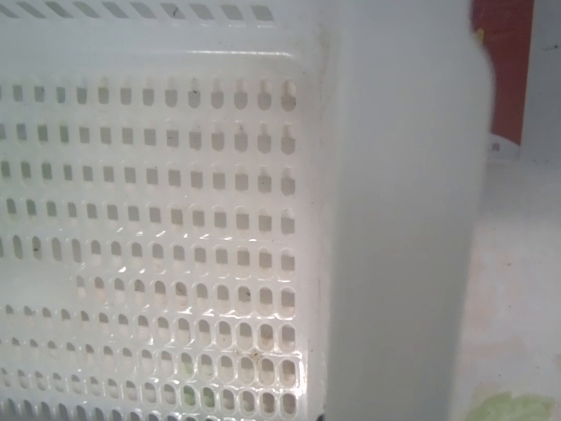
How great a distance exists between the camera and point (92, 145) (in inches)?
7.40

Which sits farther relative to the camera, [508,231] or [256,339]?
[256,339]

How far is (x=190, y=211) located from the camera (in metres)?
0.18

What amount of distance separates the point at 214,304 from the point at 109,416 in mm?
88

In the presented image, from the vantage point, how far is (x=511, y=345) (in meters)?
0.13

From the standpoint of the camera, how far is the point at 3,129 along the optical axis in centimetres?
20.1

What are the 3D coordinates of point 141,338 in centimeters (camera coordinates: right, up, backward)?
(-7.1, -6.4, -20.2)

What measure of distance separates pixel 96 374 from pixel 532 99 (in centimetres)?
24.7

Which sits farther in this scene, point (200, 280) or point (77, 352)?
point (77, 352)

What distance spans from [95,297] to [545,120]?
0.23m

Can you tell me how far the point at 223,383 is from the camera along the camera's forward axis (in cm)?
19.3

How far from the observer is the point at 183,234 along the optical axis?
0.18 metres

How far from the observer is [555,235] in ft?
0.40

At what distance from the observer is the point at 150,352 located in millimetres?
202

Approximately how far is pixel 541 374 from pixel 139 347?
19.9cm

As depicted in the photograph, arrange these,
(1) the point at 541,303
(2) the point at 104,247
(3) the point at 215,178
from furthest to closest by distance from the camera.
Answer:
(2) the point at 104,247 → (3) the point at 215,178 → (1) the point at 541,303

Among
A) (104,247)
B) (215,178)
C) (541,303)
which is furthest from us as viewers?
(104,247)

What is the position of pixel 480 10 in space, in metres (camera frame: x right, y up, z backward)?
(0.066, 0.062, -0.108)

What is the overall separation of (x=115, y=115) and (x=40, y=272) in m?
0.09

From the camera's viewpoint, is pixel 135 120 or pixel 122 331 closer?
pixel 135 120

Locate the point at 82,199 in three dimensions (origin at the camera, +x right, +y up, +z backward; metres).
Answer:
(-0.093, 0.004, -0.195)

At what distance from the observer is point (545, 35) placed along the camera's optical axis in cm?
11.5

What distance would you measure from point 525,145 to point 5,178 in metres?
0.24
